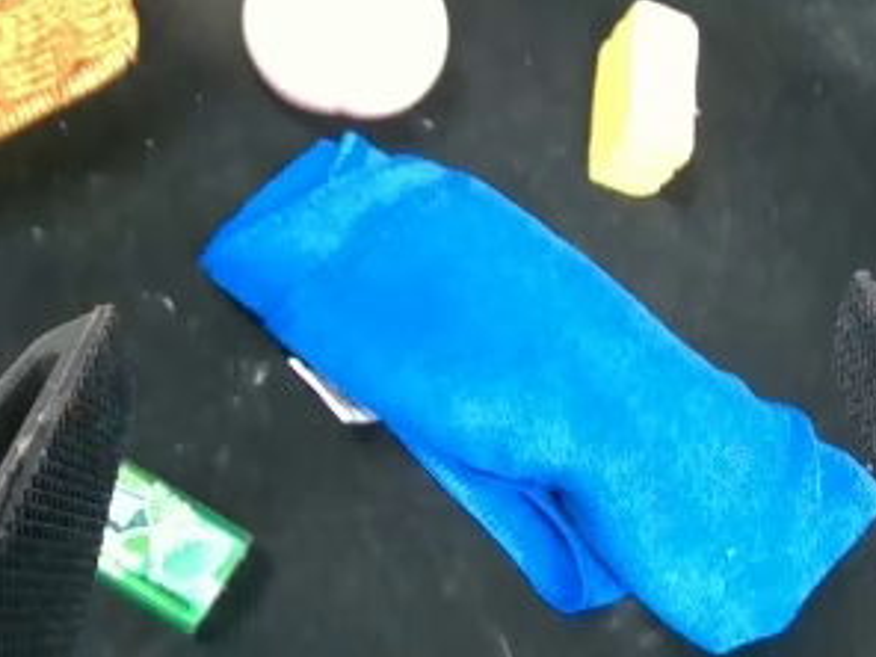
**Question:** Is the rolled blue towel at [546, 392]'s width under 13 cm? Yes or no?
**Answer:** Yes

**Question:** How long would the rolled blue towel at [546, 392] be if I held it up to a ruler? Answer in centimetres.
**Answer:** I'd guess 19.9 cm.

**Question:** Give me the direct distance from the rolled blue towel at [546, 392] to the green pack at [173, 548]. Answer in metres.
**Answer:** approx 0.110 m

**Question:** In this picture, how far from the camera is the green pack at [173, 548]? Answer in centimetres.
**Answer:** 25.4 cm or so.

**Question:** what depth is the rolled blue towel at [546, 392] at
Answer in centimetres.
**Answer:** Depth: 26.6 cm.

